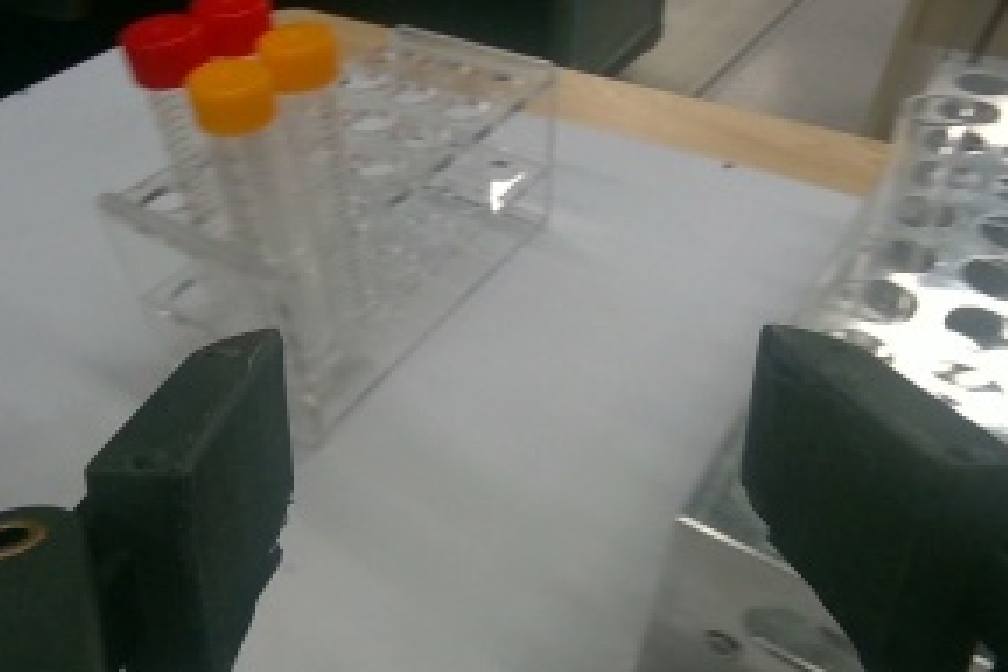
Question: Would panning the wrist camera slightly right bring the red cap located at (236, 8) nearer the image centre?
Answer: No.

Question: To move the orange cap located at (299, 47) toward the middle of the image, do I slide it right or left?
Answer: Right.

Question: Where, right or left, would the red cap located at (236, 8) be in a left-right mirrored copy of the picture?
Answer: Right.

